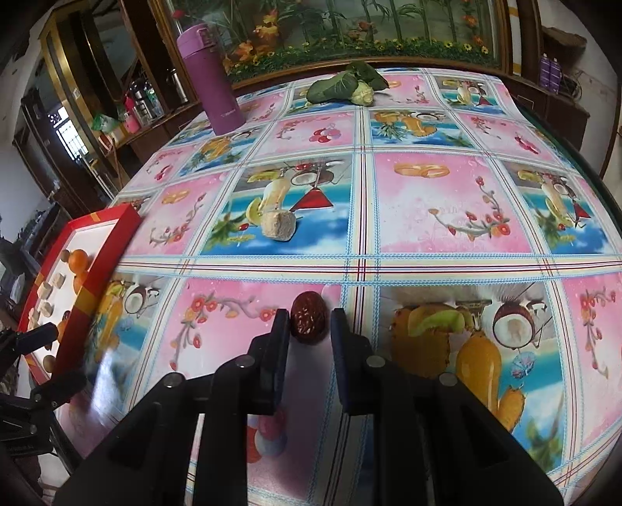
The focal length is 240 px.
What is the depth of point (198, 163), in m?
0.324
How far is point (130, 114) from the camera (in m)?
1.158
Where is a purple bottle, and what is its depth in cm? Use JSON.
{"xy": [221, 118], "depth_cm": 36.2}
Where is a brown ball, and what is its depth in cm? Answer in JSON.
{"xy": [307, 313], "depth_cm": 12.2}
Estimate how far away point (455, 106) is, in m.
0.287
